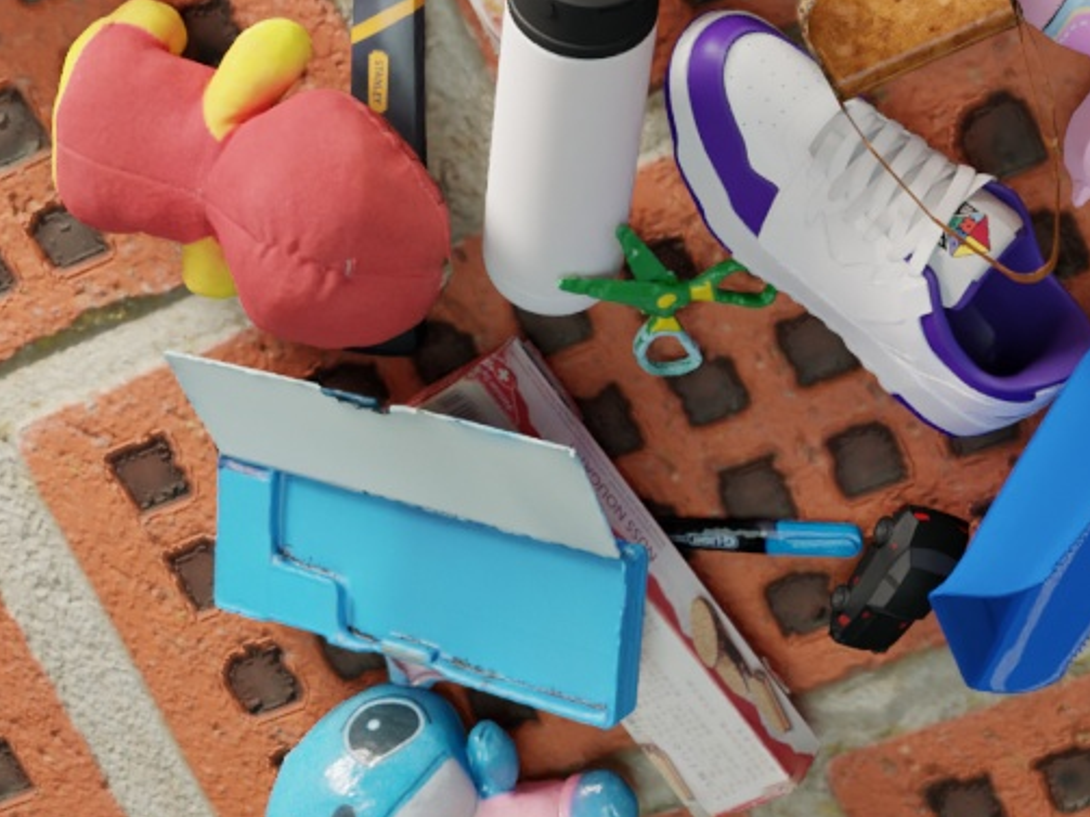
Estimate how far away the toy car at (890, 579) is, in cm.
99.8
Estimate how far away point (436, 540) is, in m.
0.953
